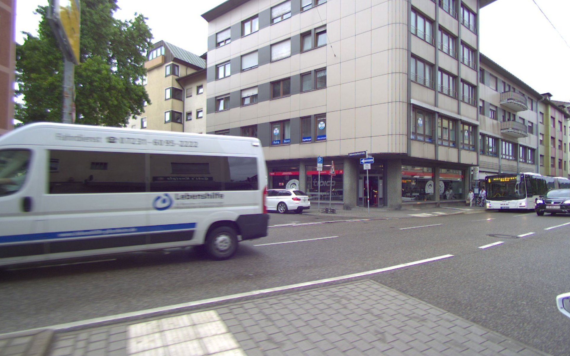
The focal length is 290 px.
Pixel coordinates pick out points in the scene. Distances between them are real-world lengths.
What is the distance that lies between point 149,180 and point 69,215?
4.18ft

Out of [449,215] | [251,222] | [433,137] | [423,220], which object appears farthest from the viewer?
[433,137]

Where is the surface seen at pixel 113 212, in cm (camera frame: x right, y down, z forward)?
(-286, 56, 491)

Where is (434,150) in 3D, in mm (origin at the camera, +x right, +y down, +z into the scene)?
(10756, -1917, 20973)

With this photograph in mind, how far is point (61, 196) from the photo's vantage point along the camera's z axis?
4.58m

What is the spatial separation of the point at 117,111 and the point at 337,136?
15.5 m

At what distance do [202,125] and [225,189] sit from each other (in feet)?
98.7

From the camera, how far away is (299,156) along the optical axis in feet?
72.2

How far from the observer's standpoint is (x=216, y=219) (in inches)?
226

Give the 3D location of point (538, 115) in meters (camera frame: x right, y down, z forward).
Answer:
(36.86, -8.80, 42.42)

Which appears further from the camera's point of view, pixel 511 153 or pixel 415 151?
pixel 511 153

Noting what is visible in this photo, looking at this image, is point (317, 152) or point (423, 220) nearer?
point (423, 220)

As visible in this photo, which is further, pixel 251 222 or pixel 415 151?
pixel 415 151

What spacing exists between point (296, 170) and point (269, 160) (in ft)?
54.6

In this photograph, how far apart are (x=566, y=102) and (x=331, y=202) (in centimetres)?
5659

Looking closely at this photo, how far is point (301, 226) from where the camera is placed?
10673mm

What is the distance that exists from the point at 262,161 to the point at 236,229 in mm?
1472

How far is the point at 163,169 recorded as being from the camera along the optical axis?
17.4 feet

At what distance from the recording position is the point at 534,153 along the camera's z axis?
40051mm

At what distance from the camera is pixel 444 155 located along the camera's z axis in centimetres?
2187

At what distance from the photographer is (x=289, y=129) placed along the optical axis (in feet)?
76.0

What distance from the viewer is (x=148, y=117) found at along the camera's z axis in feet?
125

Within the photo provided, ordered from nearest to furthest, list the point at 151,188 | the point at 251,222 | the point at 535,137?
the point at 151,188 < the point at 251,222 < the point at 535,137
